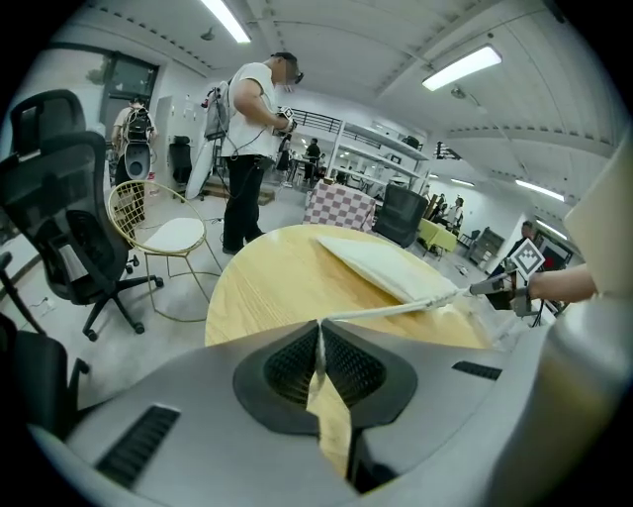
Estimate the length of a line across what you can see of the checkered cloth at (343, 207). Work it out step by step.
True size ≈ 67.5 cm
Endpoints: (309, 201), (373, 213)
Size in the image = sqrt((373 - 309)^2 + (213 - 201)^2) = 65 px
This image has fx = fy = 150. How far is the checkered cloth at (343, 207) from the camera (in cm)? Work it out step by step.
Depth = focal length * true size / size in the image = 150 * 67.5 / 65 = 155.8 cm
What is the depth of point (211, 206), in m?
2.226
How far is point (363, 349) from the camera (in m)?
0.071
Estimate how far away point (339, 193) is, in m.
1.429
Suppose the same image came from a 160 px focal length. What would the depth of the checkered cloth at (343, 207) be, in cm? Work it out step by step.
Depth = focal length * true size / size in the image = 160 * 67.5 / 65 = 166.2 cm
